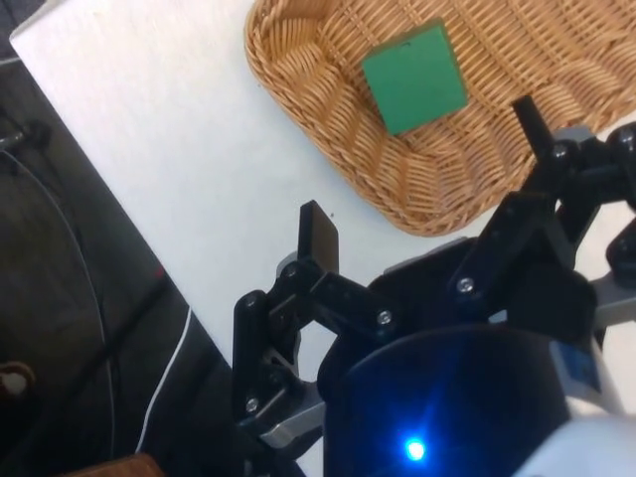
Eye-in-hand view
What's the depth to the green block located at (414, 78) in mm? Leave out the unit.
360
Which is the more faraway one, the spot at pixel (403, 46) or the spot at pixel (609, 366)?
spot at pixel (609, 366)
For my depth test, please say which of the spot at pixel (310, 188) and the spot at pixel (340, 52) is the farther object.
spot at pixel (310, 188)
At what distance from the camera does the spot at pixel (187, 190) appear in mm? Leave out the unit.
503
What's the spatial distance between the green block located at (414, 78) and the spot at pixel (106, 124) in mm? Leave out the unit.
263
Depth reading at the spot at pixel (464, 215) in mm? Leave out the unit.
403
